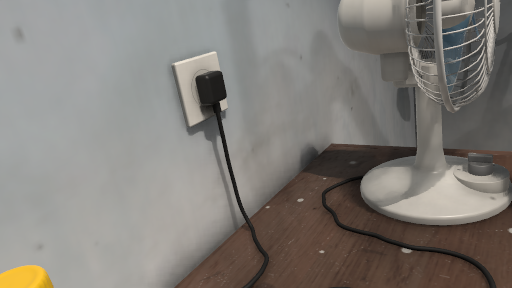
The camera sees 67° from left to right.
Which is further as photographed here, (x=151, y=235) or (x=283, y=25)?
(x=283, y=25)

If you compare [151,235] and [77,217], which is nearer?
[77,217]

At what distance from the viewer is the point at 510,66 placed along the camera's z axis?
130.3cm

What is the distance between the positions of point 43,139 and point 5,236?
90 mm

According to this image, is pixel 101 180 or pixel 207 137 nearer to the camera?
pixel 101 180

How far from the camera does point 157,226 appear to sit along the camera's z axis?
0.477 metres

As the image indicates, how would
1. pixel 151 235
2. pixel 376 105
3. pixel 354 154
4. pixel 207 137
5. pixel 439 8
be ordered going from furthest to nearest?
1. pixel 376 105
2. pixel 354 154
3. pixel 207 137
4. pixel 151 235
5. pixel 439 8

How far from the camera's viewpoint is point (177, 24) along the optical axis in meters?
0.490

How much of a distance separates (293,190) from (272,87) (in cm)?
18.4

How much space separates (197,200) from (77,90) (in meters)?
0.220

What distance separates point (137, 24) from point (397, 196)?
413mm

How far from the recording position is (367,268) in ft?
1.497

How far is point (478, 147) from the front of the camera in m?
1.452

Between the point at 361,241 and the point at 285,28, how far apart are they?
400 millimetres

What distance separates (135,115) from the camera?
0.443 m

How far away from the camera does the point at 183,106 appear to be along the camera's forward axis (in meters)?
0.497

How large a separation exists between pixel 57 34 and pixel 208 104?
0.196 meters

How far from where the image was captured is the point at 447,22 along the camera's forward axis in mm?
487

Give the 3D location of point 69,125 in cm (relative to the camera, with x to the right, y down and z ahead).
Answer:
(-18.2, -1.8, 38.0)

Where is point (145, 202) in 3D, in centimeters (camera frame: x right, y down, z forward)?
(-13.1, 6.9, 46.0)

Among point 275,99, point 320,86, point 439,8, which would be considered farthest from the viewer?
point 320,86

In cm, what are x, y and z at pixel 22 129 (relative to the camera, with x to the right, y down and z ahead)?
(-20.7, -1.3, 34.5)

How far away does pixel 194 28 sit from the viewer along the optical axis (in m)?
0.515
